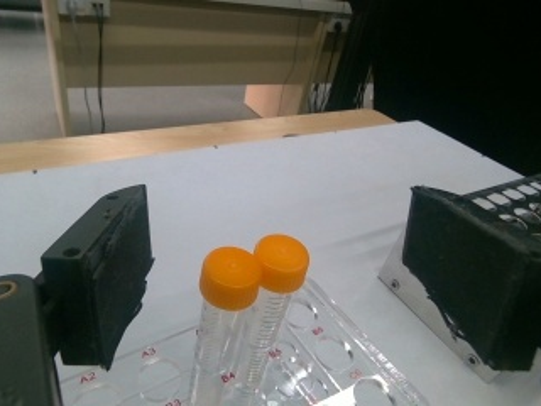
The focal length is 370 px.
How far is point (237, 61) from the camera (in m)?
1.627
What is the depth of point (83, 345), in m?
0.071
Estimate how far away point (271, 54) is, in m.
1.670
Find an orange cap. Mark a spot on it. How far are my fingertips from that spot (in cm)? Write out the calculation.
Where the fingertips would meet: pixel (273, 223), depth ≈ 11.2 cm
Orange cap: pixel (281, 251), depth ≈ 13.5 cm
Ahead = object depth − fingertip depth = 13.5 − 11.2 = 2.3 cm
Right of the fingertips ≈ 0.5 cm
Down from the fingertips ≈ 1.1 cm
Total distance = √(ahead² + right² + down²) = √(2.3² + 0.5² + 1.1²) = 2.6 cm
